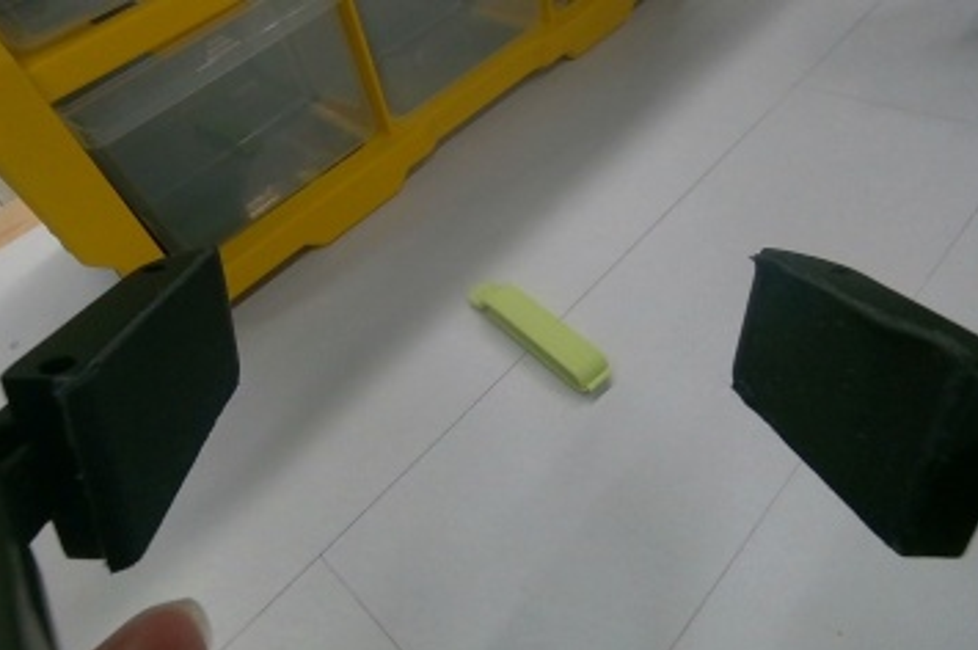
For my lab report, what is the width of the clip at pixel [541, 337] (centimetres)? Leave out the unit.
1.6

How far is the organizer at pixel [205, 152] from where the picture was taken (centimetres)? Leave out the unit.
23.6

Along the viewing direction, how far away is the clip at pixel [541, 337] (centimetres)? Leave out the unit.
21.3

